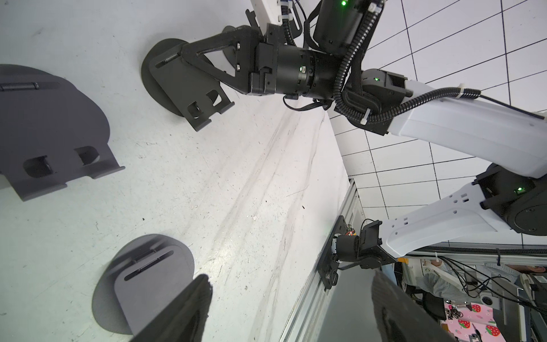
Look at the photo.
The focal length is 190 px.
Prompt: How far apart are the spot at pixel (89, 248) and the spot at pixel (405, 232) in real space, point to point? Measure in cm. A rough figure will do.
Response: ~47 cm

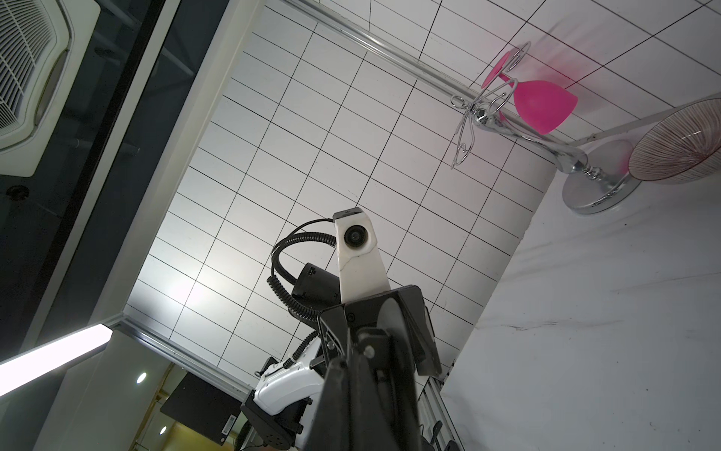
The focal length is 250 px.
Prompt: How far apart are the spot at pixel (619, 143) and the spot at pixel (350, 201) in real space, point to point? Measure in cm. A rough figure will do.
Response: ~58 cm

